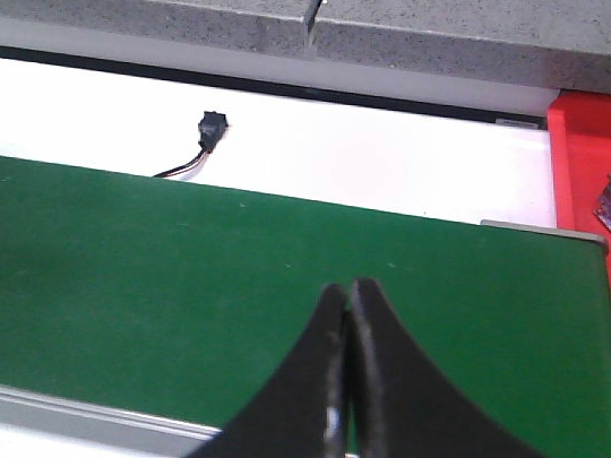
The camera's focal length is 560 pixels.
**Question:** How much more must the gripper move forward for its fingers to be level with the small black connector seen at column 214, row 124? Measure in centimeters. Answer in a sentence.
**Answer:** For the fingertips to be even with the small black connector seen at column 214, row 124, the arm must advance 38.0 cm.

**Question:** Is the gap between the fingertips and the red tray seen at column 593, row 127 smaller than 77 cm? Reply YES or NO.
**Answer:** YES

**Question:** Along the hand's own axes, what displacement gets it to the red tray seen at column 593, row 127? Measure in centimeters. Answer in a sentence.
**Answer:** It's 21.3 cm to the right, 6.4 cm down and 38.2 cm forward.

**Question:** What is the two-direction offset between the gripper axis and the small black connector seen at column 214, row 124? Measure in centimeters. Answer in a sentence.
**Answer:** Move the gripper 12.2 cm to the left and 6.2 cm down.

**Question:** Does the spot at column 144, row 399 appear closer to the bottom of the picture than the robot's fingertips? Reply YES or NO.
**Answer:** YES.

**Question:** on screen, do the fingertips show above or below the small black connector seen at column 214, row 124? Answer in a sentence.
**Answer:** In the picture, the fingertips are below the small black connector seen at column 214, row 124.

